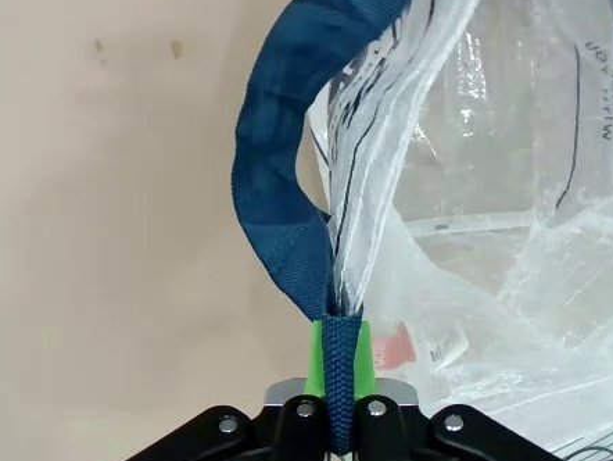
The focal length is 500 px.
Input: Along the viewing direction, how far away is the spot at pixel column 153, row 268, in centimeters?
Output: 37.7
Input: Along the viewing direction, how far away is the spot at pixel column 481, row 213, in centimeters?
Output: 38.4
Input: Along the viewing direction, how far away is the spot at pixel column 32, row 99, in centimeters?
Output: 33.0
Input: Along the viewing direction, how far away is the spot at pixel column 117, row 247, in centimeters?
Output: 36.9
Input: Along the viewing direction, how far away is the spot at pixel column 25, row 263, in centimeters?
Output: 36.3
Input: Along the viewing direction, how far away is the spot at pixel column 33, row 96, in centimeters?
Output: 33.0
